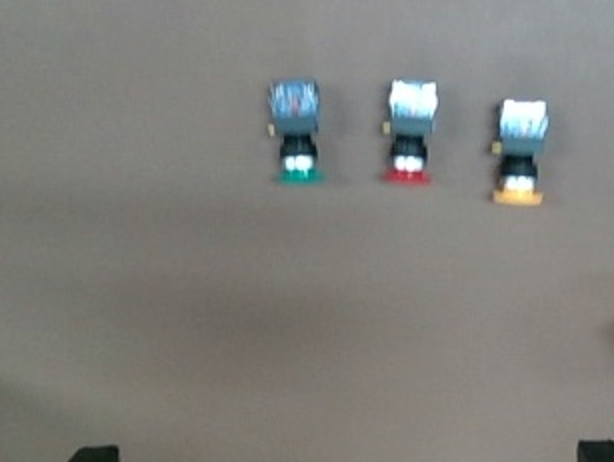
### whether pixel (59, 407) is farther from the viewer than pixel (319, 127)
Yes.

### How far back from the lens is pixel (369, 45)?
About 23.7 inches.

### distance camera pixel (111, 231)
About 26.0 inches.

### So is pixel (205, 37) further from the camera than 55 inches, would you say?
No.

### Camera-to-pixel (89, 245) range?
About 26.1 inches.

### How far away does pixel (323, 251) sit from the point where this was shot?
About 25.2 inches.

### Estimate how far pixel (111, 231) lies from pixel (59, 407) in the physical scene.
About 6.4 inches.

